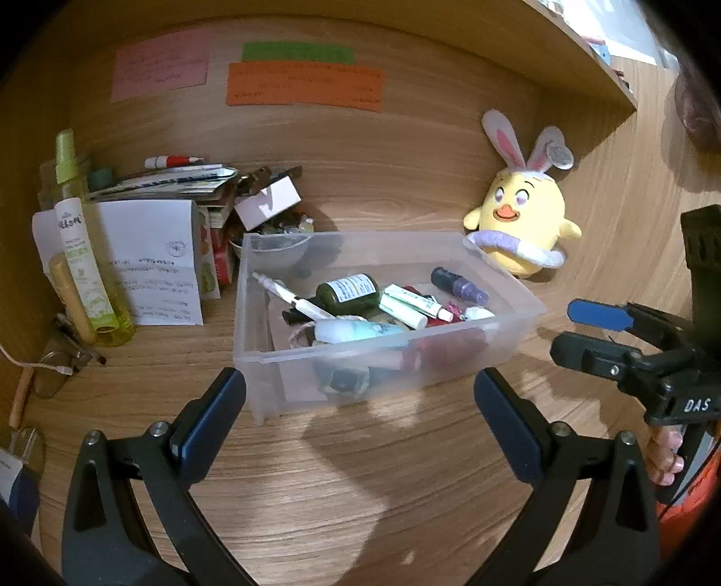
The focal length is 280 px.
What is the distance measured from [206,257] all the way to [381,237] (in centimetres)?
19.4

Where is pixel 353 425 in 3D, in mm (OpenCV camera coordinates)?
(-5, 100, 192)

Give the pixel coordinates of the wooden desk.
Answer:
(360,473)

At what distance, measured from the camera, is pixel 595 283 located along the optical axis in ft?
1.095

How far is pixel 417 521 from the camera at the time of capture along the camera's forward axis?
0.429 ft

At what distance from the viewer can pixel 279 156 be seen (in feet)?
1.076

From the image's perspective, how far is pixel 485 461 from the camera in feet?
0.551

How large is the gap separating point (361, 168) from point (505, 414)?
0.371 meters

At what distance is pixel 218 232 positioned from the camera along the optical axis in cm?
26.1

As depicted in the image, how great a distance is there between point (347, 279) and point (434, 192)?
26.1 centimetres

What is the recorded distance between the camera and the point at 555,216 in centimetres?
33.2

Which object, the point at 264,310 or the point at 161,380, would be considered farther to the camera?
the point at 264,310

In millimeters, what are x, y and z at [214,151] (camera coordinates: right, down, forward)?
(-190, -184, 291)

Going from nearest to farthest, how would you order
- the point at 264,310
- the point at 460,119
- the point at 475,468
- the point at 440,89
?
the point at 475,468 < the point at 264,310 < the point at 440,89 < the point at 460,119

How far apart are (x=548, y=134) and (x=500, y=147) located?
10.2cm

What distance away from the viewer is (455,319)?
0.268 meters

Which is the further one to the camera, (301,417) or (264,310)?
(264,310)

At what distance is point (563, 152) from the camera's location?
33.2 centimetres
